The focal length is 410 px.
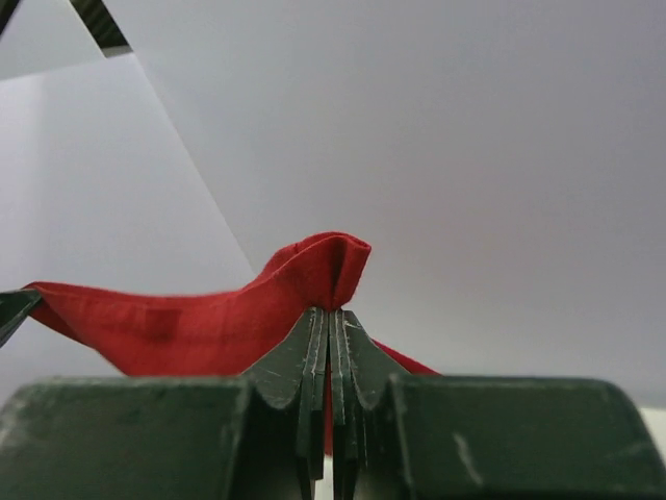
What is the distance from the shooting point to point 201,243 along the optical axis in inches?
39.57

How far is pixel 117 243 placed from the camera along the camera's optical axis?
2.807 feet

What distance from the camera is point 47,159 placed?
0.77m

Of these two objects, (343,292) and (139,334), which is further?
(139,334)

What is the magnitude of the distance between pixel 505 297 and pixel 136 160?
0.82m

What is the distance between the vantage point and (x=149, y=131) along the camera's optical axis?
0.93m

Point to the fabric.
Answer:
[209,324]

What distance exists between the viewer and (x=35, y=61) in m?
1.16

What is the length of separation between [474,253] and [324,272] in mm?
652

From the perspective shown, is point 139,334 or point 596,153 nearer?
point 139,334

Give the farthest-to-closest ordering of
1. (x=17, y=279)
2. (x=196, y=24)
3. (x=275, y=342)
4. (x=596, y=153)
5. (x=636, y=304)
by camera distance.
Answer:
(x=196, y=24)
(x=17, y=279)
(x=636, y=304)
(x=596, y=153)
(x=275, y=342)

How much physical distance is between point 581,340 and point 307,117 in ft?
2.09

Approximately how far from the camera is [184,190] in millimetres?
983

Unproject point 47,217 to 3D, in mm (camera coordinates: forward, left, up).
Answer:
(763, 534, 59)

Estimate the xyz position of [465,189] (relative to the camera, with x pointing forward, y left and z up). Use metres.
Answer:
(0.680, -0.224, 0.099)

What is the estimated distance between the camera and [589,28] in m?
0.49

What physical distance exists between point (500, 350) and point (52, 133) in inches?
38.58

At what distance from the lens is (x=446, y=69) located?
0.60 meters
